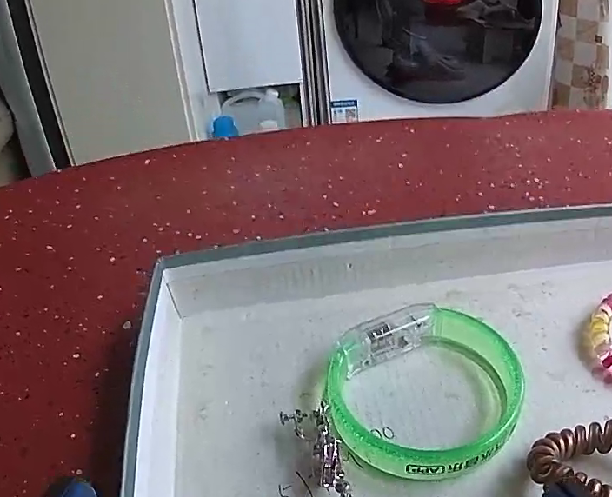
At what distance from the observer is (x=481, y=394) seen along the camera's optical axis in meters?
0.197

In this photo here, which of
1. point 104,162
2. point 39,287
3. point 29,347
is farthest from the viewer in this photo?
point 104,162

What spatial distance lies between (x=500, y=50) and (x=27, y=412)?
1280mm

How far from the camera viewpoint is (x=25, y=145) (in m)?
1.001

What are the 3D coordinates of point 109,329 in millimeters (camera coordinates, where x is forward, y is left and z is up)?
(255, 99, -39)

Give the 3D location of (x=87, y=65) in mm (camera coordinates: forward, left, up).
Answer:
(903, 403, 351)

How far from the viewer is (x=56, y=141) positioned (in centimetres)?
99.7

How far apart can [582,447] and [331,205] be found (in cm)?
20.6

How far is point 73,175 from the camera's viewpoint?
40.5 centimetres

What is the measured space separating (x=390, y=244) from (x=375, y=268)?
13mm

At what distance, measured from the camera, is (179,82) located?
94.4 cm

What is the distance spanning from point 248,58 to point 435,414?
119.2 cm

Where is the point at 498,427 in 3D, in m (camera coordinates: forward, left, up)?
(0.168, -0.066, -0.060)

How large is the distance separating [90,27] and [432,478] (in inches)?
37.33

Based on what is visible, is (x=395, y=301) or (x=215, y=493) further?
(x=395, y=301)

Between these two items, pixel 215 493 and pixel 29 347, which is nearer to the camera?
pixel 215 493

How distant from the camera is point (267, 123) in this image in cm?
128.8

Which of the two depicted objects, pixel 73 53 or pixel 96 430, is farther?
pixel 73 53

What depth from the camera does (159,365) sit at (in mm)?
203

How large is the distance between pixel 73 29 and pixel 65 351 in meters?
0.820

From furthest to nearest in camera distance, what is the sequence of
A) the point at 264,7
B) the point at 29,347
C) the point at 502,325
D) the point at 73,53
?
the point at 264,7
the point at 73,53
the point at 29,347
the point at 502,325

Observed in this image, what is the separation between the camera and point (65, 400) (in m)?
0.220

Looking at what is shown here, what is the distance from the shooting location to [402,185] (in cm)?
33.7
